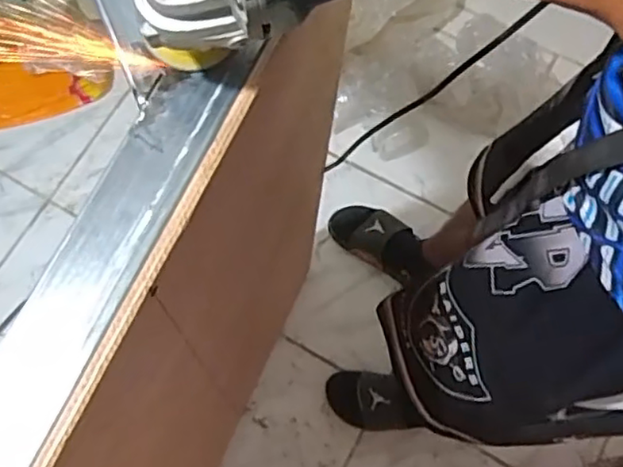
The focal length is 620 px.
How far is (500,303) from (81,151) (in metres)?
0.98

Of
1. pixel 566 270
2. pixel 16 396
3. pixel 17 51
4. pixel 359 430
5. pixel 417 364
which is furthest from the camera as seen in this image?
pixel 17 51

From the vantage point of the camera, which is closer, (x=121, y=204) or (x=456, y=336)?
(x=121, y=204)

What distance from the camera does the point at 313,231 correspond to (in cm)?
125.0

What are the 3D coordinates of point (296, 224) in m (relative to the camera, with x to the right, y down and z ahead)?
(-0.031, -0.017, 1.240)

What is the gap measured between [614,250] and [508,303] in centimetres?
12.3

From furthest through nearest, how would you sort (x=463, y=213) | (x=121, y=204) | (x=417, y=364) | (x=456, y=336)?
(x=463, y=213) > (x=417, y=364) > (x=456, y=336) > (x=121, y=204)

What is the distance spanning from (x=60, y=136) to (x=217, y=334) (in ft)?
1.68

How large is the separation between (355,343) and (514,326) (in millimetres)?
687

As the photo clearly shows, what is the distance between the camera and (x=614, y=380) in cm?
41.7

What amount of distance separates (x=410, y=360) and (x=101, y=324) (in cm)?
41.7

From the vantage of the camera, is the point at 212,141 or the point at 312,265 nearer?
the point at 212,141

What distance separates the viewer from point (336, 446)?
3.652ft

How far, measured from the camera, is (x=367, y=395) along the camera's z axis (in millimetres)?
1133

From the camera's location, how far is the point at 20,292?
1151 millimetres

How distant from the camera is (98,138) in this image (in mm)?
1236

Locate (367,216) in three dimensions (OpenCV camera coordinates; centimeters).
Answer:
(10.4, -3.1, 121.0)

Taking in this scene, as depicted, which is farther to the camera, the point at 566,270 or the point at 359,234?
the point at 359,234

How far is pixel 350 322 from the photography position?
46.32 inches

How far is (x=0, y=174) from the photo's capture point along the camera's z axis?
121.5 cm

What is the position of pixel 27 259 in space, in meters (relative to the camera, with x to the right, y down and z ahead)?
(-0.552, 0.051, 1.167)

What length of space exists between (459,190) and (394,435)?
50.0 centimetres

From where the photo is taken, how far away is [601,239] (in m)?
0.39
